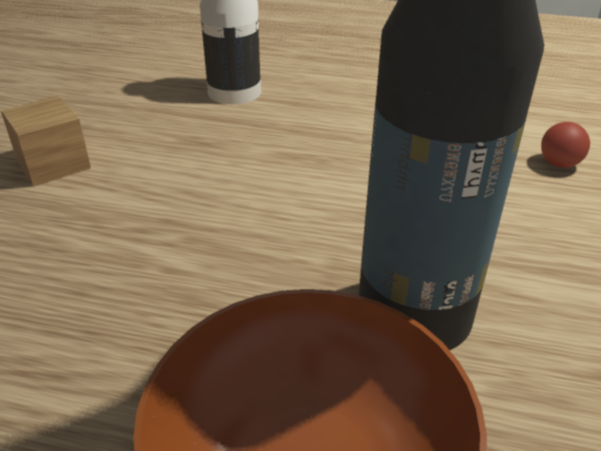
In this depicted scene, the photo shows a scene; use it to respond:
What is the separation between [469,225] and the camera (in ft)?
1.049

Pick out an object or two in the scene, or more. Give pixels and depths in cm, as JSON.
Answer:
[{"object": "cube", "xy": [46, 140], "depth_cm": 50.6}, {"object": "ball", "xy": [565, 144], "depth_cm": 52.2}]

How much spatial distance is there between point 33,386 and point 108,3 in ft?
2.195

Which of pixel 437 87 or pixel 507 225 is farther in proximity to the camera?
pixel 507 225

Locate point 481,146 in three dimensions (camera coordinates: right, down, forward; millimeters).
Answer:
(85, -37, 290)

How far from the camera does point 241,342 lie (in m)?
0.352

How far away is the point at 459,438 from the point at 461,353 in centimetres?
9.0

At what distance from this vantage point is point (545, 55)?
29.18 inches

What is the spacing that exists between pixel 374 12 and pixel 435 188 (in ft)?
2.013

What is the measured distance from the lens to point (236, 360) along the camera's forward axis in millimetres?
349

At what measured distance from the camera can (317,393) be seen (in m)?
0.353

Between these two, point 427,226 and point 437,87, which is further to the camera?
point 427,226

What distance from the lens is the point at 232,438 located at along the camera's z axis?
330 millimetres

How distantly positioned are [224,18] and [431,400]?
41.1cm

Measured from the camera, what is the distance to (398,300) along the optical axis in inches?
14.12

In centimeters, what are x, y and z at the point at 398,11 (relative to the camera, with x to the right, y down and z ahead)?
(4.5, -9.8, 28.4)

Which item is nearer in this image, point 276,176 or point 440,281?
point 440,281

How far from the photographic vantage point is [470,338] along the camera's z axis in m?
0.392
